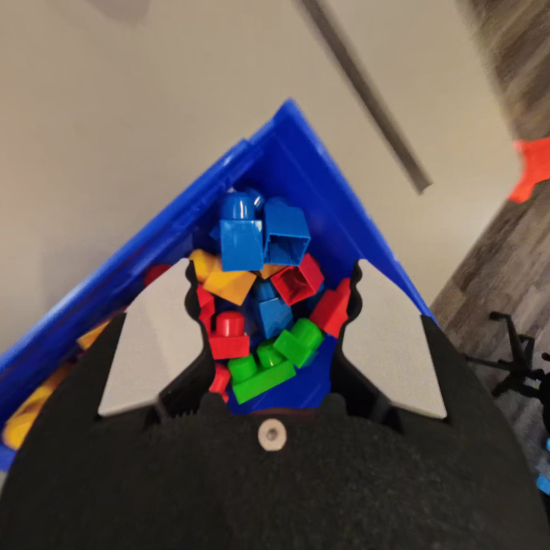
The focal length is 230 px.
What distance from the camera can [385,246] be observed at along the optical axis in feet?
0.553

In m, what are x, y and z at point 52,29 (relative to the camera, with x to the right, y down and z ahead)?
(-0.157, -0.172, 0.162)

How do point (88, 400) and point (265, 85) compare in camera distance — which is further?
point (265, 85)

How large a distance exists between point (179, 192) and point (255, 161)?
78 millimetres

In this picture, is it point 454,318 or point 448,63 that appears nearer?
point 448,63

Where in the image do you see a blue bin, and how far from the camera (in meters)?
[321, 166], 0.146 meters

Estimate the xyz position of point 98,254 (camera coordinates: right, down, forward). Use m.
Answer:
(-0.150, -0.017, 0.196)

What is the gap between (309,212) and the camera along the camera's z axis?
7.63 inches

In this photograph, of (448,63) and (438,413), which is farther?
(448,63)

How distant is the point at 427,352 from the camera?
7.2cm

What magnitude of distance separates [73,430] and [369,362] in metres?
0.077

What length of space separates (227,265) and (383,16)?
30.9 centimetres

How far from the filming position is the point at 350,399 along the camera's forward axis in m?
0.071

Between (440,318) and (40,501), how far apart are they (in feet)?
5.732

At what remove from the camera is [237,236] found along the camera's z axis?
16.7cm

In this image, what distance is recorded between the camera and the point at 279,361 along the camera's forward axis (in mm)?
235

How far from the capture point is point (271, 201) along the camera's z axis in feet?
0.641

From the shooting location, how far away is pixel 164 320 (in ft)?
0.271
